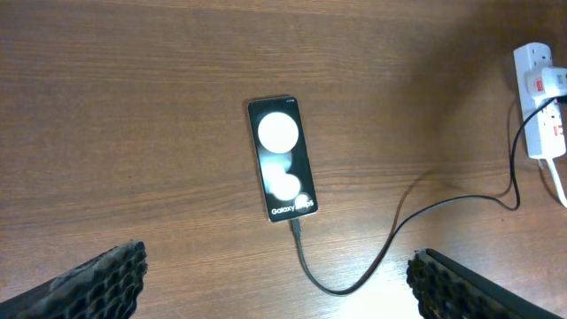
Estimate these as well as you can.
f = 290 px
<question>What does the phone measure across in cm? Just the number.</question>
<answer>7.0</answer>
<question>I need to know which is nearer the camera, the socket near (532, 54) or the phone.</question>
<answer>phone</answer>
<question>Sanity check: how long is the phone really in cm? Just the number.</question>
<answer>16.7</answer>
